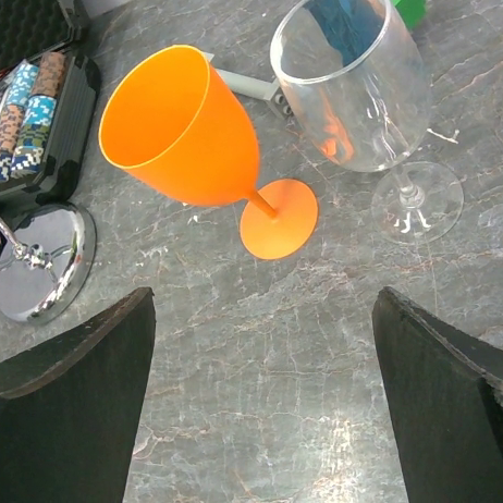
Which way should the camera pan to bring the orange goblet to the middle of the frame: left or right?
Left
To drag the orange goblet toward the middle of the image, which side of it do you hold, right or left?
Right
